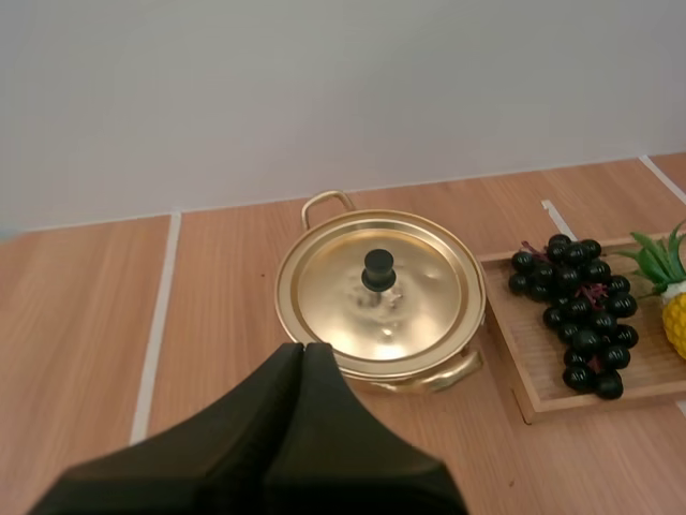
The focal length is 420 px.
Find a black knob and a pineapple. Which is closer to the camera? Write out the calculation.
Black knob: pixel (379, 274), depth ≈ 32.2 cm
Pineapple: pixel (658, 260), depth ≈ 36.7 cm
Compare the depths: 32.2 < 36.7
Closer: black knob
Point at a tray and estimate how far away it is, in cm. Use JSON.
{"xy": [530, 349], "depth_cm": 36.9}
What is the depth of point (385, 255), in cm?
32.7
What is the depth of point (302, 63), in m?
0.40
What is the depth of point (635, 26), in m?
0.42
